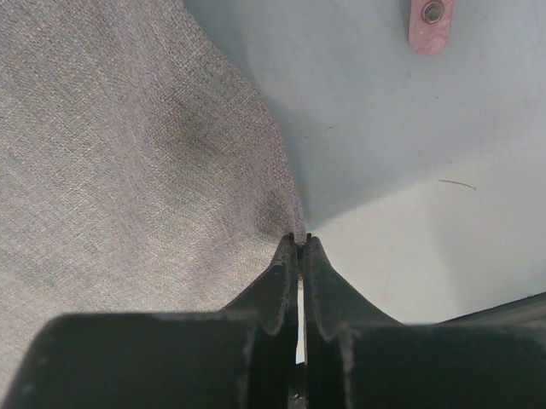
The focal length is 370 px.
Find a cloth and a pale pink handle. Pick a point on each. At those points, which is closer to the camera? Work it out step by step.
Cloth: pixel (119, 202), depth ≈ 15.3 cm
Pale pink handle: pixel (428, 34), depth ≈ 10.9 cm
Comparison: 10.9 < 15.3
Closer to the camera: pale pink handle
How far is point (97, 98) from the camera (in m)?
0.128
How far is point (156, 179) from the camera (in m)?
0.145
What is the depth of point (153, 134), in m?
0.134
